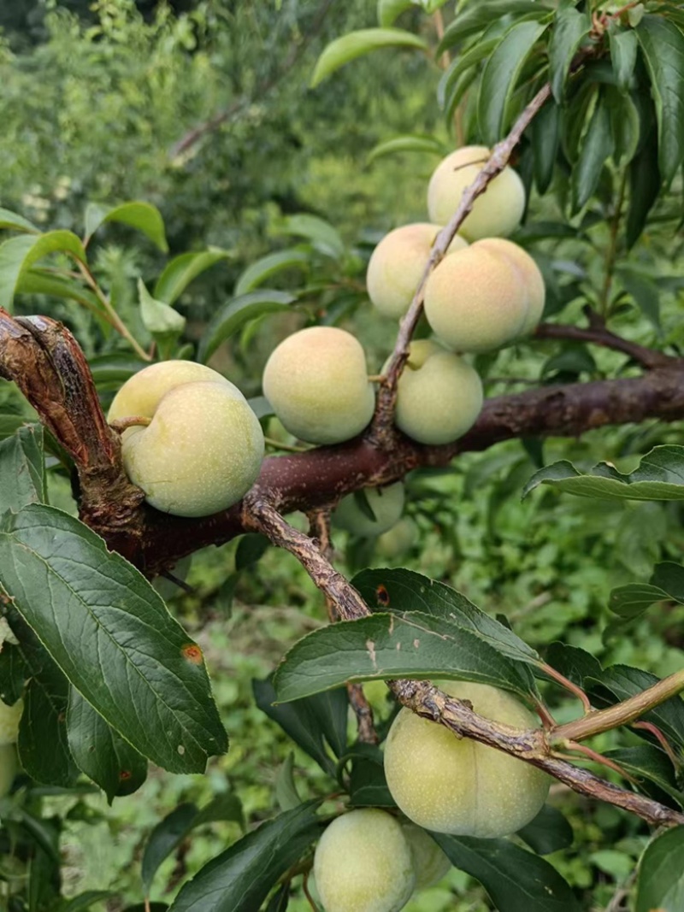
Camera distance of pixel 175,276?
57.0cm.
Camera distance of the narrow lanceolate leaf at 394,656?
32.1cm.
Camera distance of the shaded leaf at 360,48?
59.2cm.
